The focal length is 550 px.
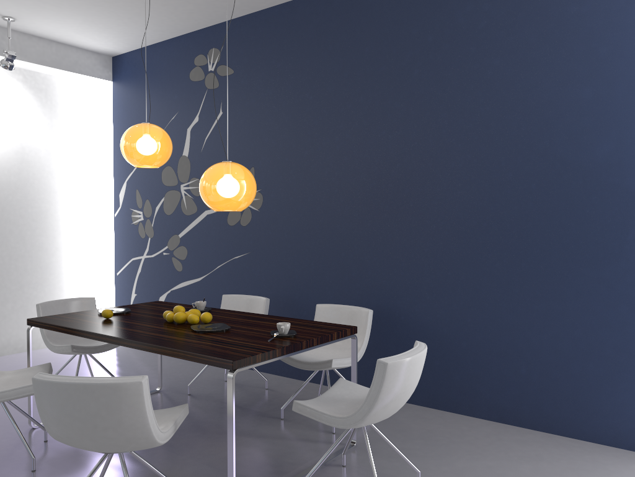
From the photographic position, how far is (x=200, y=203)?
5858 mm

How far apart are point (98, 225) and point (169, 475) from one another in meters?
4.52

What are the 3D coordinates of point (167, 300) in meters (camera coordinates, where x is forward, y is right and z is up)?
(6.22, -1.69, -0.70)

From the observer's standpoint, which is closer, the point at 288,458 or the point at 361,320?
the point at 288,458

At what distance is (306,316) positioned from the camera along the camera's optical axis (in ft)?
16.5

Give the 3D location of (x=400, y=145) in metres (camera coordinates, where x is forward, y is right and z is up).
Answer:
(4.43, 0.67, 0.75)

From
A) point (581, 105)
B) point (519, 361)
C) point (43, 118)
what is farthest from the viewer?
point (43, 118)

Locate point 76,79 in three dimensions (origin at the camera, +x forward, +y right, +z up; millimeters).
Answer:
(6673, -2923, 1923)

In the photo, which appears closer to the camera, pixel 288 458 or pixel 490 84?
pixel 288 458

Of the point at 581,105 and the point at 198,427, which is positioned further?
the point at 198,427

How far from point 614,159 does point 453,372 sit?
6.15 ft

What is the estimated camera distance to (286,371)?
5197 mm

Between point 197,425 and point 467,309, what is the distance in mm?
2151

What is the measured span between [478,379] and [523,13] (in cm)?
263

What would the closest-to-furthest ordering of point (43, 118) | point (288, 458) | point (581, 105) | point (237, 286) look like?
point (288, 458), point (581, 105), point (237, 286), point (43, 118)

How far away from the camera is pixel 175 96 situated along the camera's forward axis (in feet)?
19.9

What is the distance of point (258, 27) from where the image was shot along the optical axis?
531 centimetres

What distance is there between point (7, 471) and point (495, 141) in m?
3.80

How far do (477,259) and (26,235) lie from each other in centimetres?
499

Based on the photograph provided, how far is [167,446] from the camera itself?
3.58 metres

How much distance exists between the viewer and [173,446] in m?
3.58

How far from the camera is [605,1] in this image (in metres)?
3.53

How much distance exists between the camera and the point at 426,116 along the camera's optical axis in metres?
4.29
